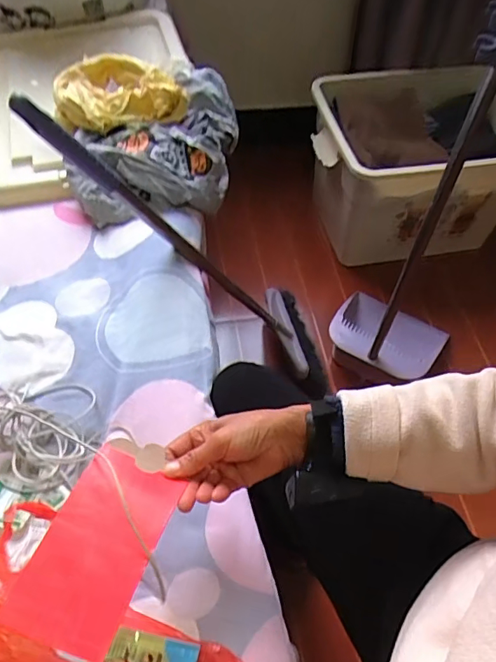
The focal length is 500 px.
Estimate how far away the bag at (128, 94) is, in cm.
80.1
